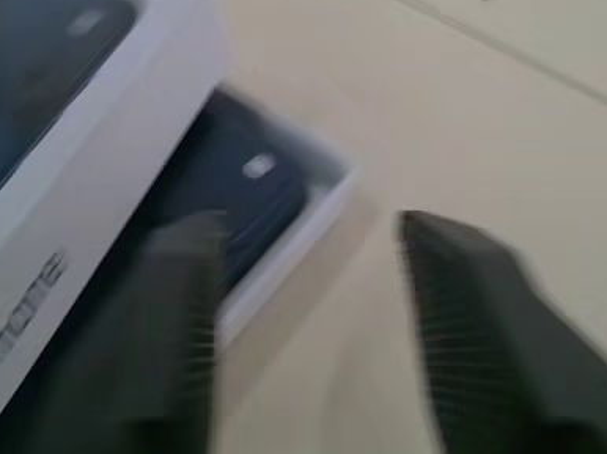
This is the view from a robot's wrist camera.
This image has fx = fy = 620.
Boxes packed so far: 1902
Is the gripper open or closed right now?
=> It's open.
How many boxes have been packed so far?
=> 1902 boxes
What depth would a depth sensor at the camera report for the white box at pixel (304,225) (inches)? Just the number.
=> 5.5
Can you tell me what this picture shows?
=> It's a blurry close-up of an open white box with a dark, rounded item inside, its lid resting against it on a pale surface, and two dark gripper fingers in front.
What is the Euclidean distance between the surface at (93,69) and the phone at pixel (235,183) (inches)? Just the number.
=> 1.6
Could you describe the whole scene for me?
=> Two dark, ridged gripper fingers reach in from the bottom over a pale cream surface. On the left is a white box holding a dark, smooth item with rounded corners, and a white lid with dark lettering on its side leans over it. The whole view is rather blurry, and a thin line crosses the surface at the upper right.
